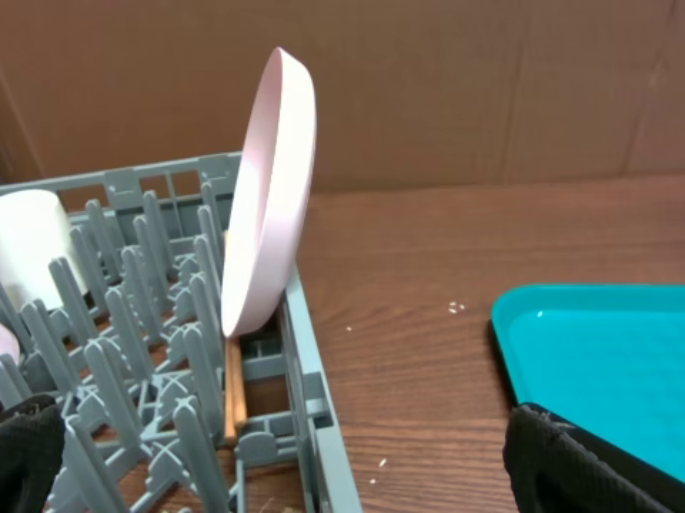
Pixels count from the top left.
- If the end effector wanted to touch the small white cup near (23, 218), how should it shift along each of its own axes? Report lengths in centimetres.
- 20.3 centimetres left, 5.7 centimetres down, 26.1 centimetres forward
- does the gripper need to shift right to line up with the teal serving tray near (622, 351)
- yes
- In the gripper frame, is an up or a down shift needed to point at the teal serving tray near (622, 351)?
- down
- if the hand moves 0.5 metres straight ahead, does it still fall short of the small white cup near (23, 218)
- no
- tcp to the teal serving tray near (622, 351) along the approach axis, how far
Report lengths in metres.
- approx. 0.188 metres
